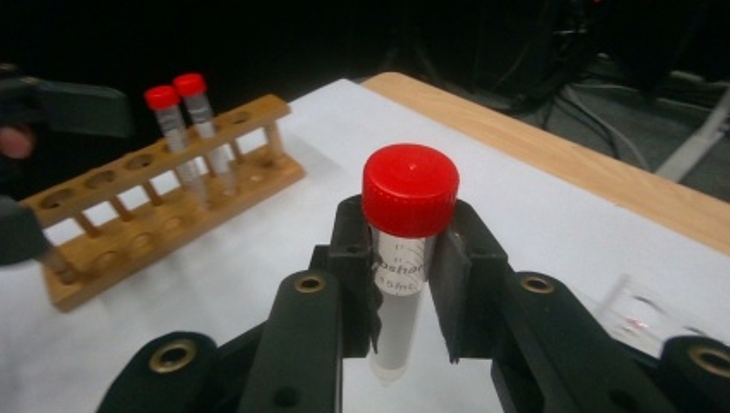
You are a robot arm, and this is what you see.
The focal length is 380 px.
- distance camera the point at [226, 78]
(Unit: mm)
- The camera is 1098 mm from the point at [226, 78].
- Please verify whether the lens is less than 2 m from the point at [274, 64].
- Yes.
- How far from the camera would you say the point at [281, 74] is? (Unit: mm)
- Somewhere near 1254 mm.
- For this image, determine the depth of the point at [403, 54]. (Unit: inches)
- The depth is 59.2 in.
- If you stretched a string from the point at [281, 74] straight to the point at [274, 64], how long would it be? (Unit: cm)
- My estimate is 4.5 cm.
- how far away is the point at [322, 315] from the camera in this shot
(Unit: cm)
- The depth is 5.7 cm.
